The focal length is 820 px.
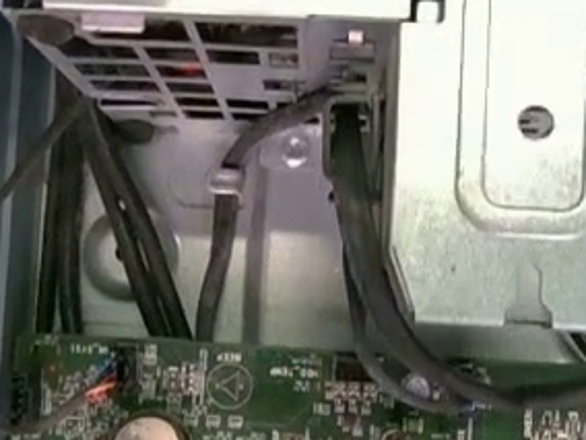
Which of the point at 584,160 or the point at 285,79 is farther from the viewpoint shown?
the point at 285,79

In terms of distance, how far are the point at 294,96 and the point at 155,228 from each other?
0.214ft

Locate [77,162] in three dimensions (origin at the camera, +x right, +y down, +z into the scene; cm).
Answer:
(-6.4, -1.7, 24.2)

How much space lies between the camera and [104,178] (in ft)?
0.770

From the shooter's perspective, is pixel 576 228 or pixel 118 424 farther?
pixel 118 424

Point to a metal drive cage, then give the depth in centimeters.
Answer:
(529, 93), 14.5 centimeters

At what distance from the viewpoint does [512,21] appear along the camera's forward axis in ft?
0.481

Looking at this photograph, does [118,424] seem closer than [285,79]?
No

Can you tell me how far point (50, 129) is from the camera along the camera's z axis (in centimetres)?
21.2

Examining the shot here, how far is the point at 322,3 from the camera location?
15.0 centimetres

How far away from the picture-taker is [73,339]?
0.224 metres

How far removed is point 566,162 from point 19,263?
0.152 m

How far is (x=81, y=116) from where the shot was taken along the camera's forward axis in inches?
9.08

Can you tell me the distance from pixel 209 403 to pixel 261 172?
0.068 metres

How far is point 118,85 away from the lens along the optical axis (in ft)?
0.672

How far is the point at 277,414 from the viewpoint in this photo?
0.721ft

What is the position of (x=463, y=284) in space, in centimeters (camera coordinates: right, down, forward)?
(2.9, 1.1, 14.2)
